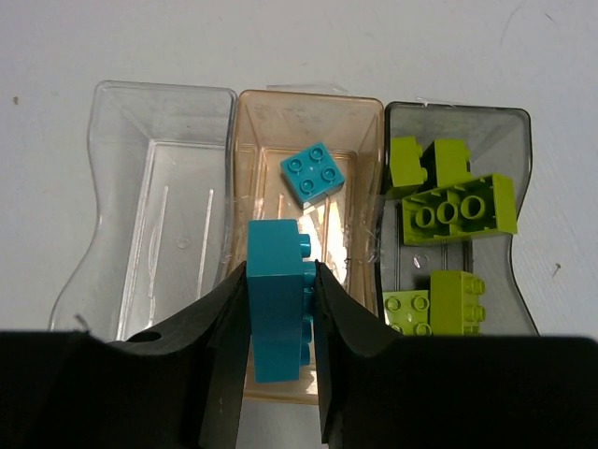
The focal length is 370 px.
The distance of the point at (356, 332) from the cyan lego at (277, 299) is about 52 mm.
The cyan lego at (277, 299) appears at a camera distance of 128 mm.
Of the point at (340, 65) and the orange-tinted container at (350, 123), the one nearer the lens is the orange-tinted container at (350, 123).
The distance from the smoky grey container at (458, 116) to the point at (340, 65) is 110 mm.
Subtracting the depth of the point at (356, 332) from that of the point at (169, 212) gives 176 mm.
From where the picture was taken, the smoky grey container at (458, 116) is about 205 mm away.
The segment joining the point at (263, 197) and the orange-tinted container at (350, 123) has a length of 79 mm.
Relative to the camera, the point at (286, 46) sits at a depth of 279 mm.
